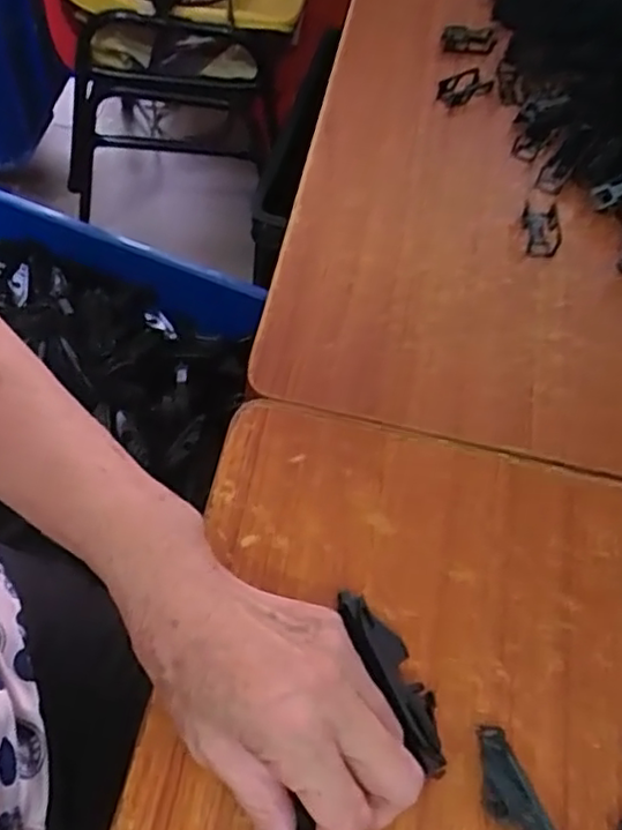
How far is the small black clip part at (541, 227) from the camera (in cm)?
48.5
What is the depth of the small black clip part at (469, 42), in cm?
60.3
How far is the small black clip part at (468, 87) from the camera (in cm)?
56.5
